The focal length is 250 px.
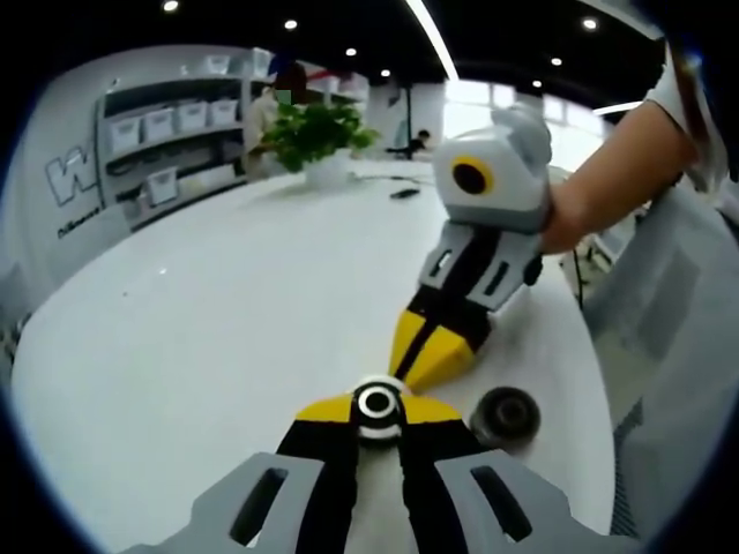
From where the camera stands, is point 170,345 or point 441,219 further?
point 441,219

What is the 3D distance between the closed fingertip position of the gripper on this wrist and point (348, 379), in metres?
0.045

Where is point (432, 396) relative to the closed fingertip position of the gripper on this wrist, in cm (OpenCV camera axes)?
(3.4, 1.4, 2.7)

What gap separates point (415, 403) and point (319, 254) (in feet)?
0.828

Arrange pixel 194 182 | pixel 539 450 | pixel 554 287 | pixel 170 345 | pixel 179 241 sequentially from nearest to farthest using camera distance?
1. pixel 539 450
2. pixel 170 345
3. pixel 554 287
4. pixel 179 241
5. pixel 194 182

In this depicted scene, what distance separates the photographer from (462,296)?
161mm

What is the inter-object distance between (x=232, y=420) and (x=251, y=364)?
5.0cm

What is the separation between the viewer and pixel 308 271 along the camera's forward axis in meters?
0.278

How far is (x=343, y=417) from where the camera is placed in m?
0.086

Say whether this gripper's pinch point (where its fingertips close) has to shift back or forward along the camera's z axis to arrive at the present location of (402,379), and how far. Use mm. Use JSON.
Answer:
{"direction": "forward", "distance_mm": 30}

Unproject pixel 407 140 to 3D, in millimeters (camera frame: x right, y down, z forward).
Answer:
(284, -1208, 1807)

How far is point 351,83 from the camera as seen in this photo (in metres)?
3.101

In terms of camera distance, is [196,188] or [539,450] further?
[196,188]

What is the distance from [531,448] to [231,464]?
0.178m

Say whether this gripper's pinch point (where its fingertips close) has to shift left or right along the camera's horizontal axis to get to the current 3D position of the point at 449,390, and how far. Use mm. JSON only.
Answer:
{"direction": "right", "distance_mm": 47}

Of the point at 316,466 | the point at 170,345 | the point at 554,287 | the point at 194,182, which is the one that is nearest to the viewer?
the point at 316,466

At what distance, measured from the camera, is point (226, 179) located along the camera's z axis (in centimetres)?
198.8

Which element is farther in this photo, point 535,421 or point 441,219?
point 441,219

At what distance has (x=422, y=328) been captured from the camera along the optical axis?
150mm

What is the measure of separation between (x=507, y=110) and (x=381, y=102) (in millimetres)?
5038

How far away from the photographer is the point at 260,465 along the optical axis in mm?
48

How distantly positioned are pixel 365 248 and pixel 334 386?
0.691ft

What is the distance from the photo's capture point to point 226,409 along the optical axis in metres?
0.128

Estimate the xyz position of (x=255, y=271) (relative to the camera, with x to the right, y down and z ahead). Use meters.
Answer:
(-0.148, -0.015, 0.283)

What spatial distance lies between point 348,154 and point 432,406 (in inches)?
30.14

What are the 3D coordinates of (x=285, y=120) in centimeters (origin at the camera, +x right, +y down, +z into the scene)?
(-26.5, -49.4, 59.0)

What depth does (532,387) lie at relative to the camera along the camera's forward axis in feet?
0.449
